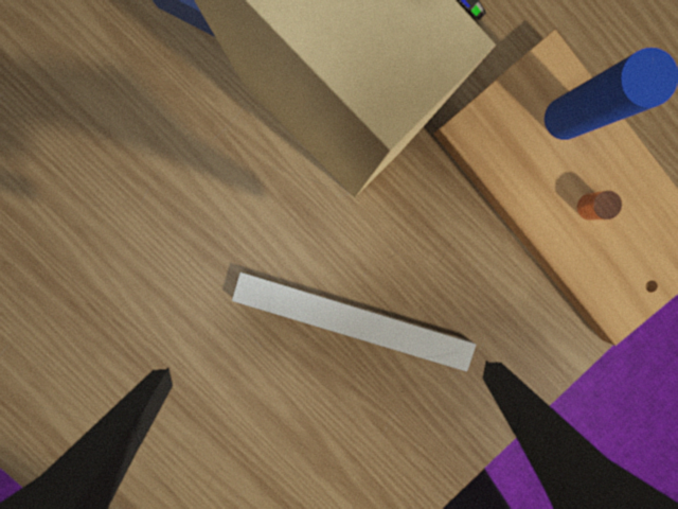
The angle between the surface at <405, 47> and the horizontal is 0°.
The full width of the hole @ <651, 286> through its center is 0.6 centimeters.
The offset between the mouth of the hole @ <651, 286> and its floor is 0.6 centimeters.
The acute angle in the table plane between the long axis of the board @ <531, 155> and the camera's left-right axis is 49°.
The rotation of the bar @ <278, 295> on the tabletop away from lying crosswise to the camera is 17°.
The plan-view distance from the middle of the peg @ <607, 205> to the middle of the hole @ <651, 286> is 5.2 centimeters.
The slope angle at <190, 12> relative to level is 89°.
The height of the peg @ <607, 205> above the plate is 1.1 centimeters.
